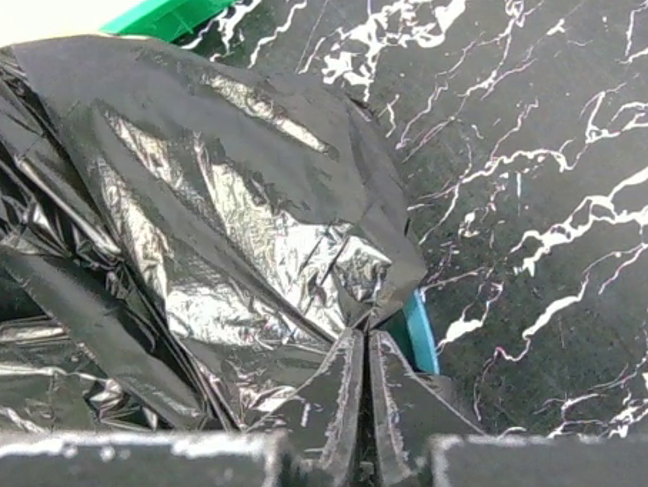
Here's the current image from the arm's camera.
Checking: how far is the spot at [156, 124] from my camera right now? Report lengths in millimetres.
164 mm
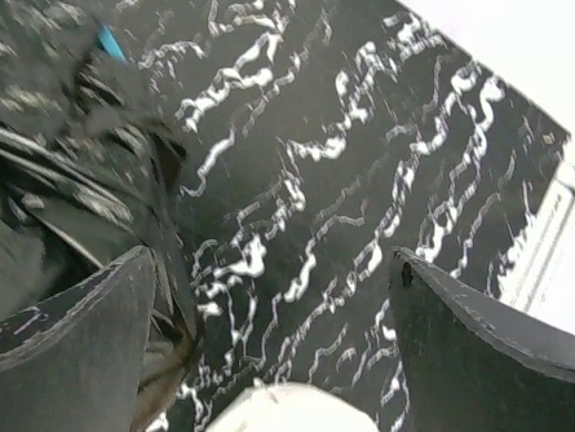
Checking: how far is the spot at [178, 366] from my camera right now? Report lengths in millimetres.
300 mm
